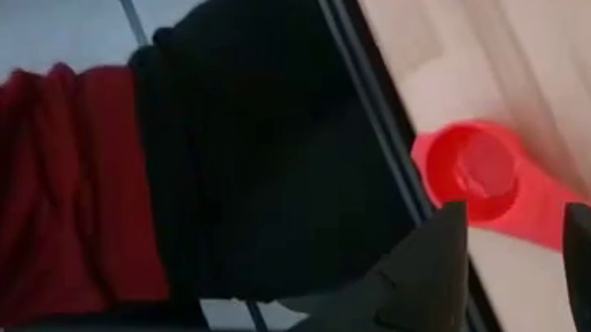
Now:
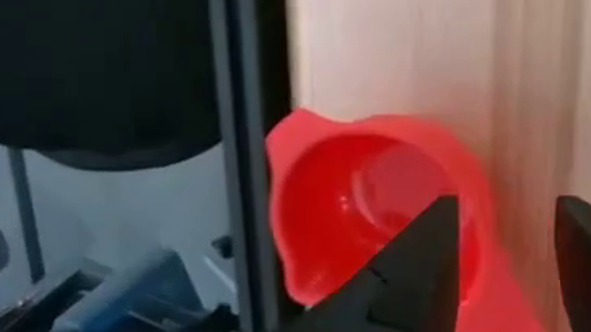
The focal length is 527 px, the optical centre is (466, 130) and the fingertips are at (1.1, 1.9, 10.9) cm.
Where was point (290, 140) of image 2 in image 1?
[421, 147]
